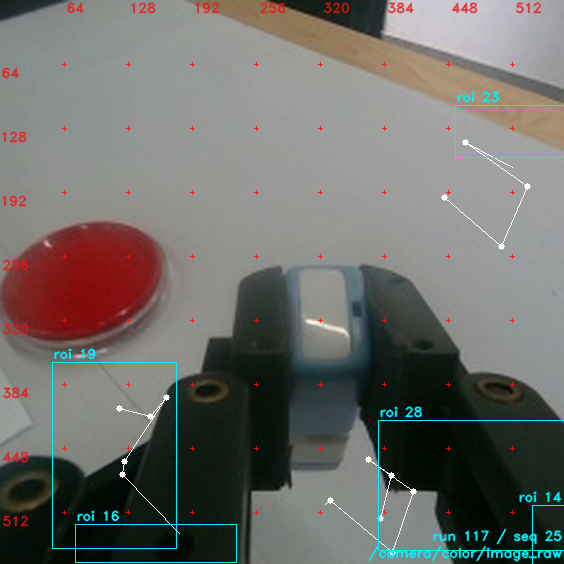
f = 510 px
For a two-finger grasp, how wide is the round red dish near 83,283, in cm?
I'd put it at 7.7 cm.
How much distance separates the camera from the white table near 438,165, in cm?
32.0 cm from the camera.
